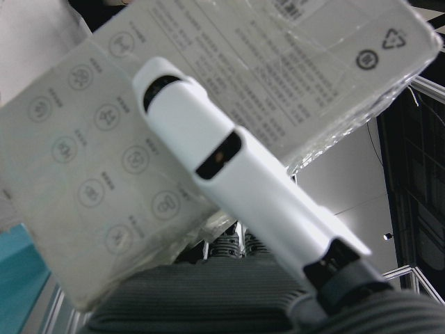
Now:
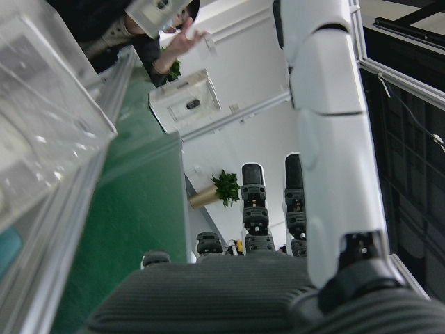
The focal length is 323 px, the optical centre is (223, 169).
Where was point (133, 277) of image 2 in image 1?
on the gripper
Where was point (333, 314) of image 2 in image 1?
on the gripper
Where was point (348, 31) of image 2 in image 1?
moved
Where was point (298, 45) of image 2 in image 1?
moved
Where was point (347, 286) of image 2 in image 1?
on the gripper
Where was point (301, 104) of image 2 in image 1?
moved
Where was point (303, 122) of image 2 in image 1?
moved
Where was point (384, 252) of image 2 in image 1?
on the gripper
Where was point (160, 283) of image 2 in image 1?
on the gripper
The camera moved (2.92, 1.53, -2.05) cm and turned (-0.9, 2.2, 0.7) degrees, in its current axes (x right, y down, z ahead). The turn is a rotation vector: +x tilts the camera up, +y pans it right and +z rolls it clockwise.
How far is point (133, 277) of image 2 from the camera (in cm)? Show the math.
In image 1: it moves with the camera, so can't triangulate
Depth ≈ 9.1 cm
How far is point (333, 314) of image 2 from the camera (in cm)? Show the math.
In image 1: it moves with the camera, so can't triangulate
Depth ≈ 6.7 cm
